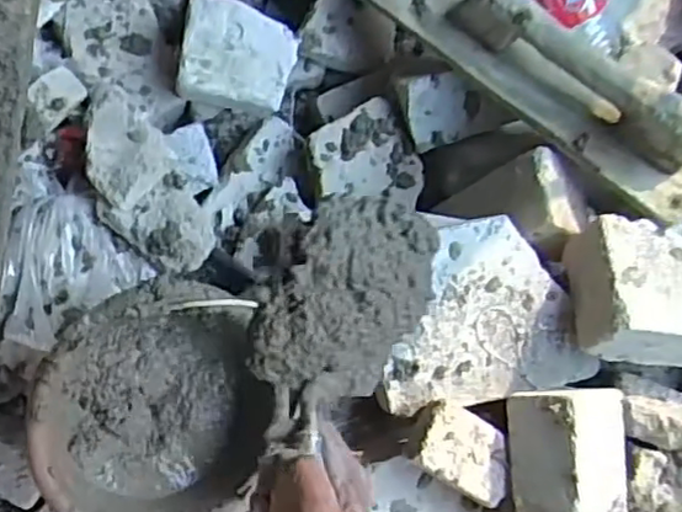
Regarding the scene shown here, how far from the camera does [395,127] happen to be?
1.043 m

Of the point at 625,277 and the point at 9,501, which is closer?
the point at 625,277

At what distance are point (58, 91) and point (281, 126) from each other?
0.293 m

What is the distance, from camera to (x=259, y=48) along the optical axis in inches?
39.83

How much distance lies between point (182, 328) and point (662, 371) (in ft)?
1.790

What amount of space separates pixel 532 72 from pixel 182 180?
0.429 metres

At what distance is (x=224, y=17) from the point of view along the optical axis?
98.8 centimetres

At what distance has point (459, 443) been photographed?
0.795 meters

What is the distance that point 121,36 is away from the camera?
1039 mm

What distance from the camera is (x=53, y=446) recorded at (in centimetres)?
77.3

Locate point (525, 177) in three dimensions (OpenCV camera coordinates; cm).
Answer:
(19.9, -8.3, 92.5)

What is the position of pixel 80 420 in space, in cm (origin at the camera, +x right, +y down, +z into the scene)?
(-30.8, 19.4, 87.5)

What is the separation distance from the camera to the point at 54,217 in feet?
3.135

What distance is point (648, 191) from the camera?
0.891m

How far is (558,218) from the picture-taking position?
0.902 meters

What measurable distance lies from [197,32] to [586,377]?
0.615m

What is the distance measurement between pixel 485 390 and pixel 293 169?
396 millimetres

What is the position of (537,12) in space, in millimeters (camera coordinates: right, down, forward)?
(211, -265, 947)

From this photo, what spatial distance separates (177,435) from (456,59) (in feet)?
1.819
